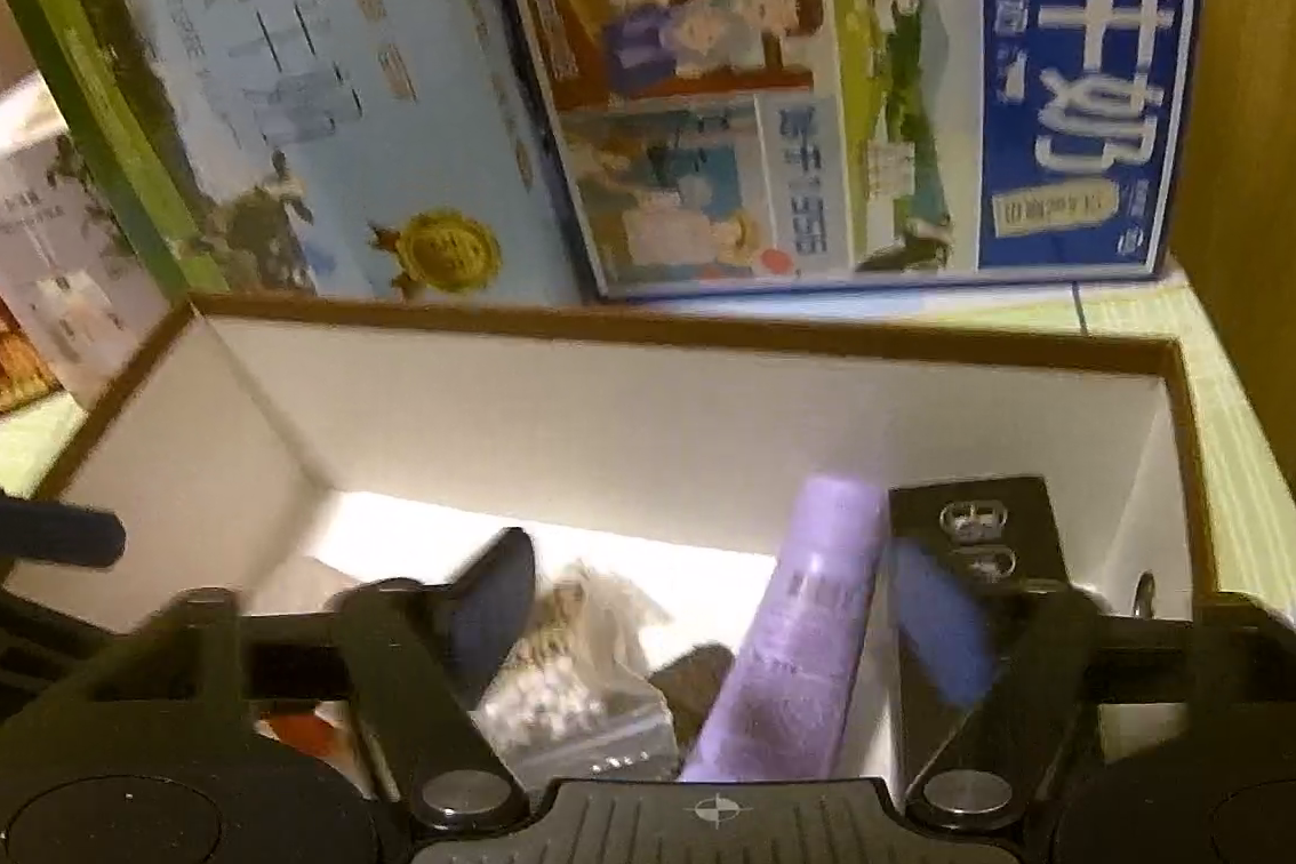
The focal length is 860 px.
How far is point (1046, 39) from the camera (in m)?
0.301
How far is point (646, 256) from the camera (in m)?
0.397
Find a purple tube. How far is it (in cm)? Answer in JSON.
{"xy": [777, 718], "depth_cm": 22.2}
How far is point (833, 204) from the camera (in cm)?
36.7
